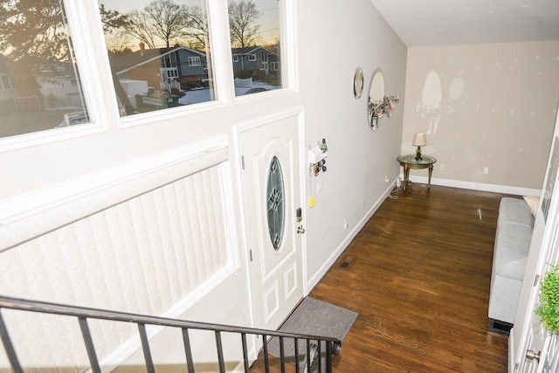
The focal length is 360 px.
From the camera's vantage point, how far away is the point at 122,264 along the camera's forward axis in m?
2.00

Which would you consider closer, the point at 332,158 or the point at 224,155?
the point at 224,155

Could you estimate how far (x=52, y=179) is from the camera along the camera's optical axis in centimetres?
161

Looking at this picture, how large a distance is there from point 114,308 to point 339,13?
371cm

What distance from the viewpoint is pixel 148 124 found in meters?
2.02

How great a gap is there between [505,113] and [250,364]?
6.17 meters

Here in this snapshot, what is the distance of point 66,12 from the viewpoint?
1.67m

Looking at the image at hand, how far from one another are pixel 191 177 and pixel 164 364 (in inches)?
48.9

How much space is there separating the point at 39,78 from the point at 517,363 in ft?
11.7

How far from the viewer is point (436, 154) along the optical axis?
7344mm

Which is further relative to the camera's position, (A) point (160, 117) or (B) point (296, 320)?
(B) point (296, 320)

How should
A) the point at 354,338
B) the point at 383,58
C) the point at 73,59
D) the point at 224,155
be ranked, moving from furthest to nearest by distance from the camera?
the point at 383,58 > the point at 354,338 > the point at 224,155 > the point at 73,59

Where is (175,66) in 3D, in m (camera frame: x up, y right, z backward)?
(0.78, -0.68, -2.35)

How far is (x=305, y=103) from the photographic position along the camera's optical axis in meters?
3.61

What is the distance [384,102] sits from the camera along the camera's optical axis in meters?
5.87

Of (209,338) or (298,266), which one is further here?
(298,266)

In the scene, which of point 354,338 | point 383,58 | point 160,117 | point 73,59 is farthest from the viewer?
point 383,58

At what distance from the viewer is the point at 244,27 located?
9.57 feet

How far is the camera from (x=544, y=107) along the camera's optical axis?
6.17 m

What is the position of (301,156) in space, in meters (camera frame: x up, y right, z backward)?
(0.30, 0.23, -3.67)

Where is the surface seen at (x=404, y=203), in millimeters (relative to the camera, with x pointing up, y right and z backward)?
(-309, 2331, -6672)

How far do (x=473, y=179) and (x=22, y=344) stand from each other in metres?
7.52

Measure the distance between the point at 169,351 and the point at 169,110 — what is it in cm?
157
